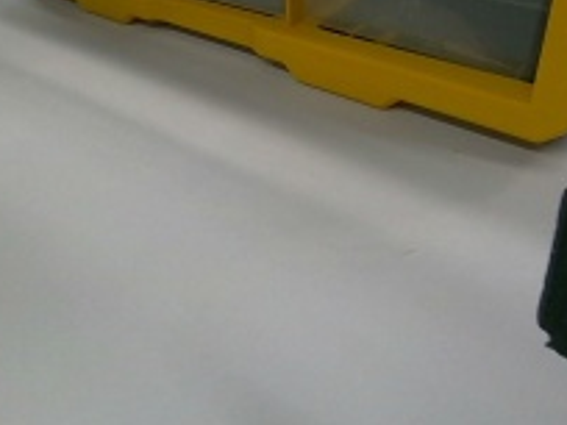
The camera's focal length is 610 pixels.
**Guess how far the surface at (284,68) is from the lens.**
31.8 centimeters.

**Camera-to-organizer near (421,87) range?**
25.8 centimeters.

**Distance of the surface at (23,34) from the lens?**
37.7 centimeters.

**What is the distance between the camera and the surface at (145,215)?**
23.6 centimeters.

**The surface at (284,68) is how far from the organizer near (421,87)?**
8.5 centimeters.

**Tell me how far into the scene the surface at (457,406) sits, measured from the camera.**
17.2 centimeters.

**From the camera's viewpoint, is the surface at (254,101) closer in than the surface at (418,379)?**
No.

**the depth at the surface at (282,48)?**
29.7 centimeters.

